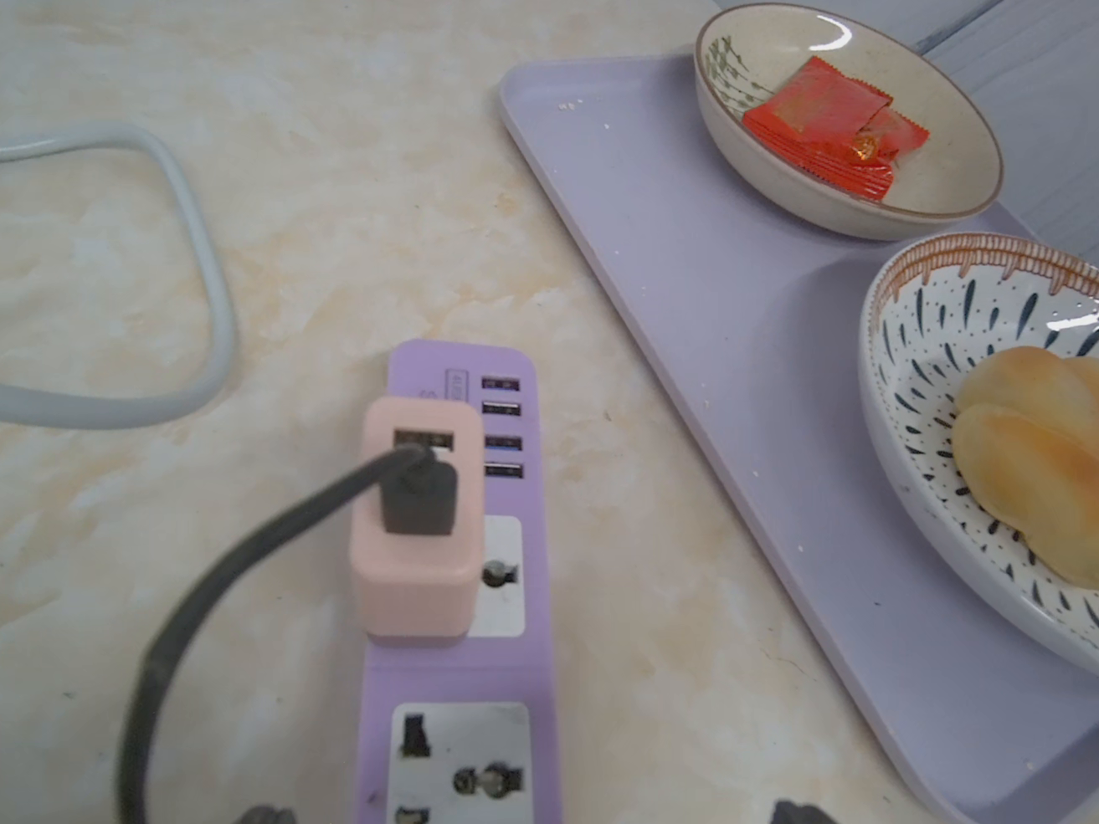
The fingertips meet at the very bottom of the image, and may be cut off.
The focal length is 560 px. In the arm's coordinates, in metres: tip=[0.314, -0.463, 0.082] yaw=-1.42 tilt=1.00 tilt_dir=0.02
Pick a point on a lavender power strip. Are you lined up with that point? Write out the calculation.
Lavender power strip: at (458, 754)
Going straight down, the gripper lands at: (468, 811)
Error right in the image: about -0.003 m
Error up in the image: about 0.012 m
Image right, in the arm's axes = (cos(yaw), sin(yaw)) = (cos(-1.42), sin(-1.42)) = (0.150, -0.989)
Image up, in the arm's axes = (-sin(yaw), cos(yaw)) = (0.989, 0.150)
Move = error right * image right + error up * image up = -0.003 * (0.150, -0.989) + 0.012 * (0.989, 0.150) = (0.011, 0.005) m
Goal = tip + move = (0.314, -0.463) + (0.011, 0.005) = (0.325, -0.458) m
Distance to move = sqrt(0.011^2 + 0.005^2) = 0.012 m
Lined up (within 0.02 m)? 0.012 < 0.02, so yes
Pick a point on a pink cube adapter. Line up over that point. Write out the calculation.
Pink cube adapter: at (418, 585)
Going straight down, the gripper lands at: (468, 811)
Error right in the image: about -0.017 m
Error up in the image: about 0.039 m
Image right, in the arm's axes = (cos(yaw), sin(yaw)) = (cos(-1.42), sin(-1.42)) = (0.150, -0.989)
Image up, in the arm's axes = (-sin(yaw), cos(yaw)) = (0.989, 0.150)
Move = error right * image right + error up * image up = -0.017 * (0.150, -0.989) + 0.039 * (0.989, 0.150) = (0.036, 0.023) m
Goal = tip + move = (0.314, -0.463) + (0.036, 0.023) = (0.350, -0.440) m
Distance to move = sqrt(0.036^2 + 0.023^2) = 0.043 m
Lined up before the move (within 0.02 m)? 0.043 >= 0.02, so no
